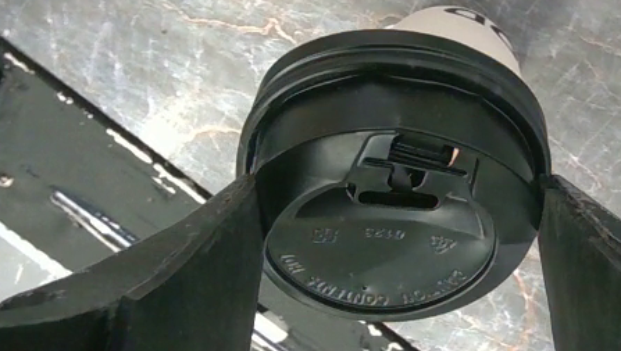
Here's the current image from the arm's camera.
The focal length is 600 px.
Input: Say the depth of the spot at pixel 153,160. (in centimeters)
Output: Approx. 36.7 centimeters.
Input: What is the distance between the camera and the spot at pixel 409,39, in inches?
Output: Approx. 5.1 inches.
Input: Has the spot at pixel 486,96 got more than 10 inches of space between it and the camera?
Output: Nope.
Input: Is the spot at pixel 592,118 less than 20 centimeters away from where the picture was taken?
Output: Nope.
